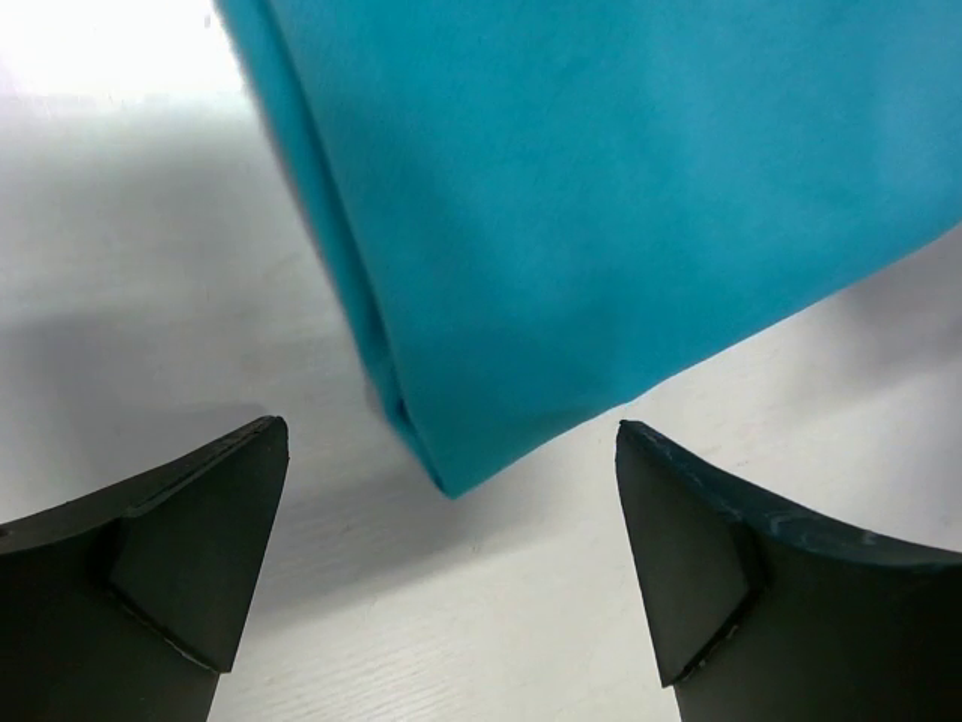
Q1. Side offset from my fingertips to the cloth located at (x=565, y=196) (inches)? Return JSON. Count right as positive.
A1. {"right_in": 1.2}

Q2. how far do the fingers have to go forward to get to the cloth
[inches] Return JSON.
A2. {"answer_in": 2.2}

